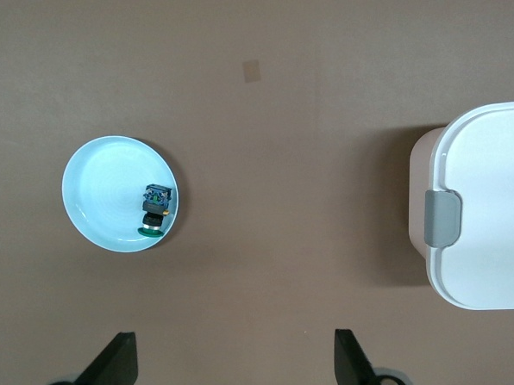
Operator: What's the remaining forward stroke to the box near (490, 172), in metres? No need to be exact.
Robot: 0.20 metres in the pointing direction.
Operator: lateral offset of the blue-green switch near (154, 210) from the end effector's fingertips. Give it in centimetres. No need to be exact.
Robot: Around 15 centimetres left.
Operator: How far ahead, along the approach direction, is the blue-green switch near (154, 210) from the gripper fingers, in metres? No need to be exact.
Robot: 0.35 metres in the pointing direction.
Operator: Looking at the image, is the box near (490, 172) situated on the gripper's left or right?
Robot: Going by the photo, right.
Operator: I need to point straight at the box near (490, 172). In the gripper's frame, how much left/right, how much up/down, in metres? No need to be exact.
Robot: Move 0.26 metres right and 0.09 metres up.
